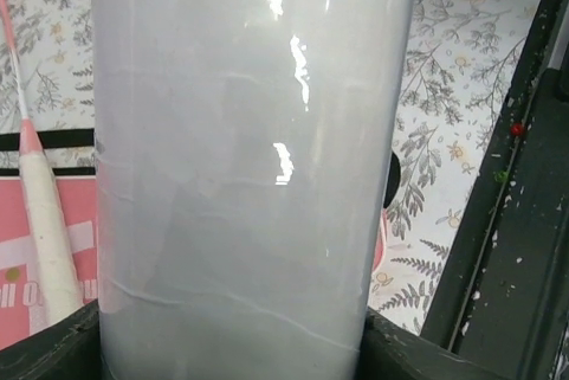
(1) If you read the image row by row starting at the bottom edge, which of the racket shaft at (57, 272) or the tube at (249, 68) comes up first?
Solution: the racket shaft
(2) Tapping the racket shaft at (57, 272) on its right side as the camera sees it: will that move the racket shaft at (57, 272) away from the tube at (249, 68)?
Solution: yes
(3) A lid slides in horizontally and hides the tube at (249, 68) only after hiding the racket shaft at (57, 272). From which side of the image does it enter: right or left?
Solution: left
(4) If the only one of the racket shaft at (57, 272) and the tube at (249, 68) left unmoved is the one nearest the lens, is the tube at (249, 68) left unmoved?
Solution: yes
